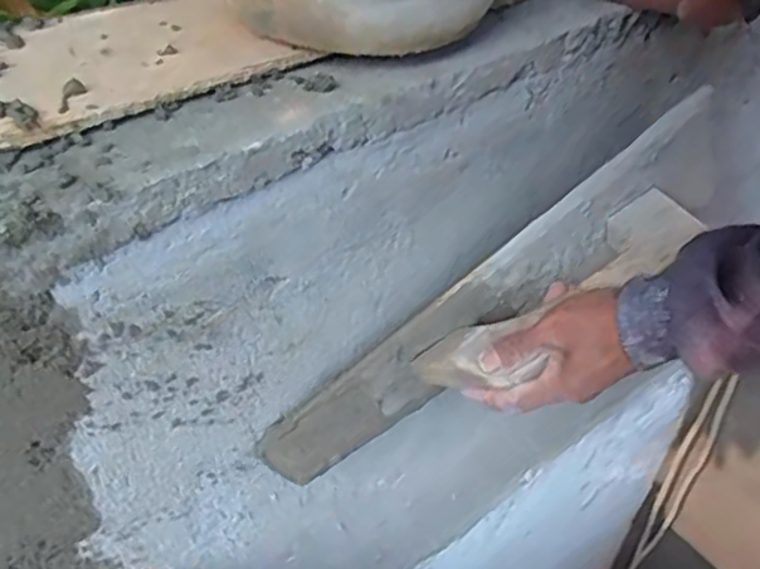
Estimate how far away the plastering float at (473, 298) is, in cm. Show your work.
Opposite edges: (283, 477), (707, 140)
True size ~ 37.3 cm
Apparent size = sqrt((707 - 283)**2 + (477 - 140)**2) = 542 px
Focal length ~ 720 px
Depth = focal length * true size / apparent size = 720 * 37.3 / 542 = 49.5 cm
